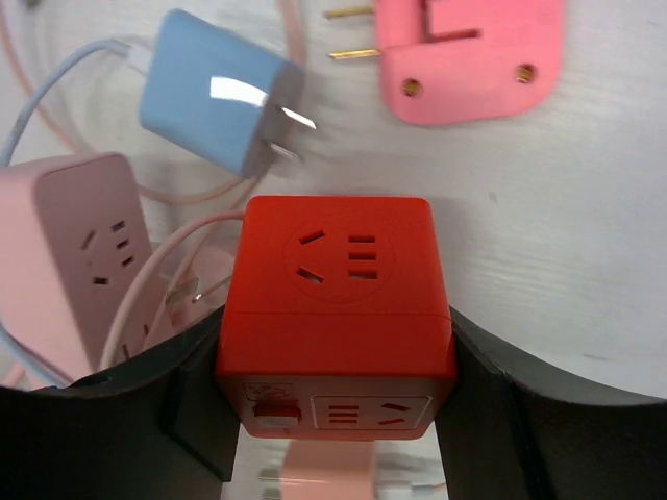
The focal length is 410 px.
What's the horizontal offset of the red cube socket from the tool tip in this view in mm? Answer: Right 1mm.
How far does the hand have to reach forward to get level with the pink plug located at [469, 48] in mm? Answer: 48mm.
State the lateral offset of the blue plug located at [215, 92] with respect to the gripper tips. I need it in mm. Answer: Left 39mm.
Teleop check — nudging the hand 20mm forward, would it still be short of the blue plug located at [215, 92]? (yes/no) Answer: Yes.
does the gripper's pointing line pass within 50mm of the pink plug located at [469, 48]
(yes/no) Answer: No.
